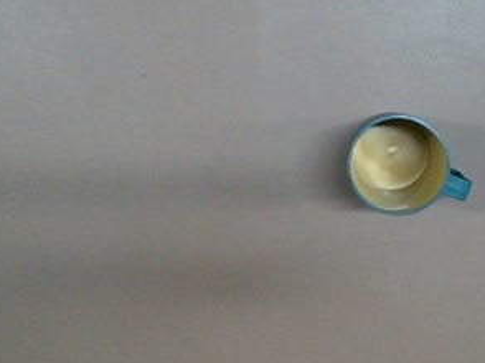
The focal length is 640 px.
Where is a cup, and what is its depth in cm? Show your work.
Pixel: (398, 165)
Edge pixels: (392, 113), (418, 212)
Apparent size = sqrt((418 - 392)**2 + (212 - 113)**2) = 102 px
True size ~ 9.4 cm
Depth = focal length * true size / apparent size = 640 * 9.4 / 102 = 59.0 cm
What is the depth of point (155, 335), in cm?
66.3
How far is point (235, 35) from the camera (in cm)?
60.0
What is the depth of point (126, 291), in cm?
65.6
